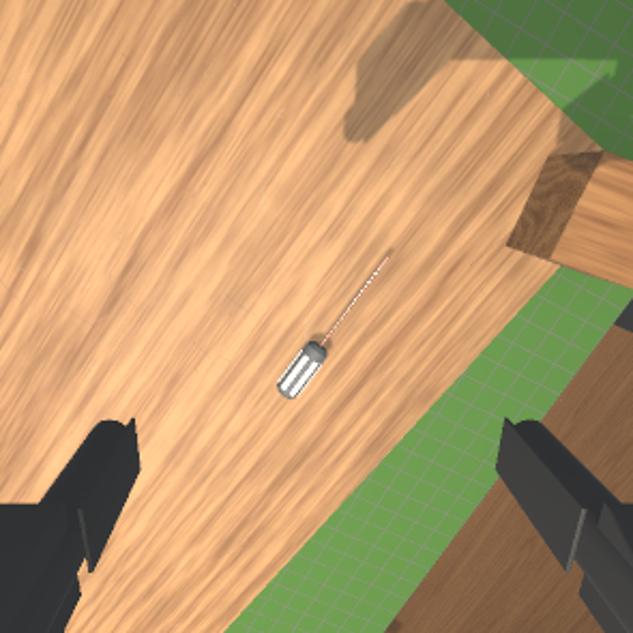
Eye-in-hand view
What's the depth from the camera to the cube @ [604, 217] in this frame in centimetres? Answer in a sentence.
It's roughly 29 centimetres from the lens.
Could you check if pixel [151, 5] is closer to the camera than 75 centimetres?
Yes
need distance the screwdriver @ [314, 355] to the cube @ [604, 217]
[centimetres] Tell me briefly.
Close to 19 centimetres.
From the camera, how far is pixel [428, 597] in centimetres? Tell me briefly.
141 centimetres.
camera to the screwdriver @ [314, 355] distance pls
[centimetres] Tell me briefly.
35 centimetres, roughly.
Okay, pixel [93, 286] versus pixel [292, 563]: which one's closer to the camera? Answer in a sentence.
That's pixel [93, 286].
